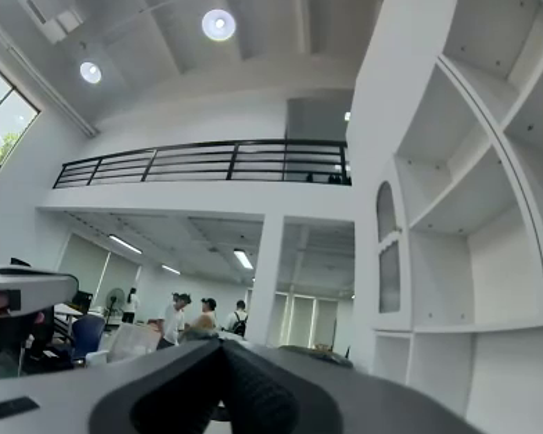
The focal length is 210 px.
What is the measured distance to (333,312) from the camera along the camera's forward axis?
17.750 ft

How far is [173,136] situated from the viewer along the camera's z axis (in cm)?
356.0

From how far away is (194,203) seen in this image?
8.140ft

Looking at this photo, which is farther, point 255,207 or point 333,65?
point 333,65

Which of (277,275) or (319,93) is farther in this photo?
(319,93)

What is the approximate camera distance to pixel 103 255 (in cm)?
468.2

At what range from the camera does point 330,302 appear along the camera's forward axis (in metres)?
5.546

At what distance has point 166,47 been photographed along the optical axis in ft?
11.652

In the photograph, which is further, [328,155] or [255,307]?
[328,155]

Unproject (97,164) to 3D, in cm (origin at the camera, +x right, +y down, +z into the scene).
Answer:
(-347.4, -118.3, 332.8)

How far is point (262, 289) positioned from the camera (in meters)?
1.938

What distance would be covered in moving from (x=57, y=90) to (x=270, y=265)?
615.0cm

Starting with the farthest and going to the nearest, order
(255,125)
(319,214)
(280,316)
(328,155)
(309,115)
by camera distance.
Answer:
(280,316)
(309,115)
(255,125)
(328,155)
(319,214)

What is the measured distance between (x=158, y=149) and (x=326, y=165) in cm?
275.5

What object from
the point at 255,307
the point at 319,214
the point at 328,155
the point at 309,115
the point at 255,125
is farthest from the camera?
the point at 309,115

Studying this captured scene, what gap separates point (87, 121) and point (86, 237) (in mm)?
3204

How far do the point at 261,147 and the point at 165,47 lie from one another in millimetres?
3357

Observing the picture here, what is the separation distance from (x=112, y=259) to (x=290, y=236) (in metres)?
5.181

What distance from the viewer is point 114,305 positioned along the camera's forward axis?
450.8cm

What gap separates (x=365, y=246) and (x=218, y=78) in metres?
4.402

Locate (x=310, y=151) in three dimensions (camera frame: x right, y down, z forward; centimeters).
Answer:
(57.8, -93.2, 301.6)

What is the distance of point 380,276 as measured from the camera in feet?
2.667

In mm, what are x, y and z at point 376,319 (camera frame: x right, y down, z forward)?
(428, 391, 758)
